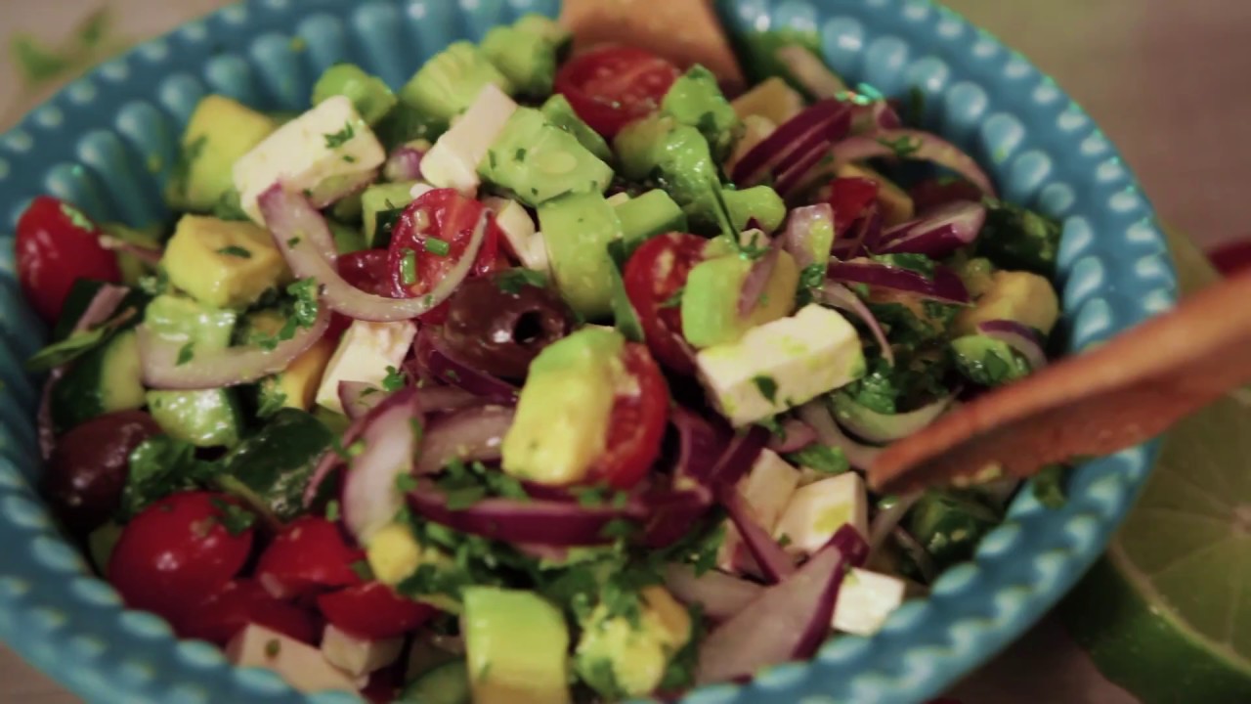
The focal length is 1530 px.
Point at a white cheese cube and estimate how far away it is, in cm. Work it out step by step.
Location: (782, 362)
Endpoints: (707, 390), (858, 337)
Apparent size = √((858 - 707)² + (390 - 337)²) = 160 px
Real size ≈ 2.8 cm
Depth = focal length × real size / apparent size = 1530 × 2.8 / 160 = 26.8 cm
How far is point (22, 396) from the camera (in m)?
0.29
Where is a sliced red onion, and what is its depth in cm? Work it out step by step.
Location: (523, 517)
Endpoints: (410, 505), (638, 520)
Apparent size = √((638 - 410)² + (520 - 505)²) = 228 px
Real size ≈ 3.7 cm
Depth = focal length × real size / apparent size = 1530 × 3.7 / 228 = 24.8 cm
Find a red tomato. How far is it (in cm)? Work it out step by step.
Location: (635, 422)
Endpoints: (621, 488), (646, 347)
Apparent size = √((646 - 621)² + (488 - 347)²) = 143 px
Real size ≈ 2.4 cm
Depth = focal length × real size / apparent size = 1530 × 2.4 / 143 = 25.7 cm
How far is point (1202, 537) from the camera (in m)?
0.30
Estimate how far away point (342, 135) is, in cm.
30.9
